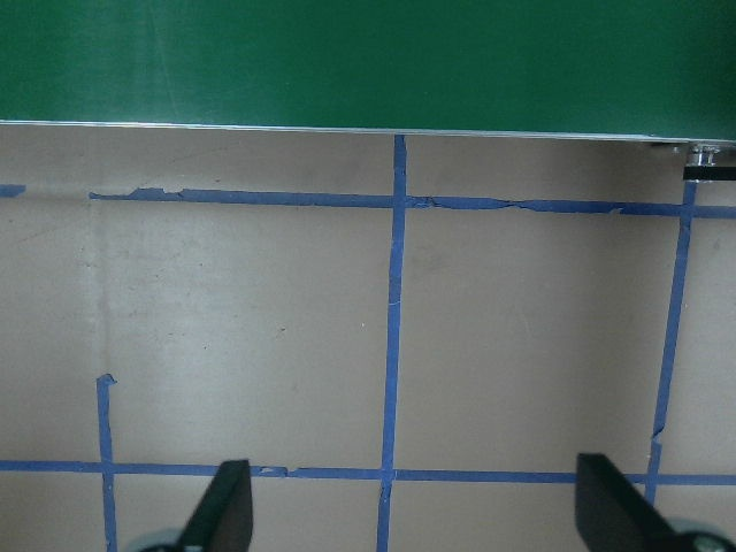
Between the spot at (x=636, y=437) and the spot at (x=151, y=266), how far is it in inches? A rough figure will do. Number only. 18
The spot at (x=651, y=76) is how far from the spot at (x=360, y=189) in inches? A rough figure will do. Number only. 9
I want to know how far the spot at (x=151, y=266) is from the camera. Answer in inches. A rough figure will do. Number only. 17
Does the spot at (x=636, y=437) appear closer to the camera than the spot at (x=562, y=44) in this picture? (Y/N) N
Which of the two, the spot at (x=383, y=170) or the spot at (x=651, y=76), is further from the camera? spot at (x=383, y=170)
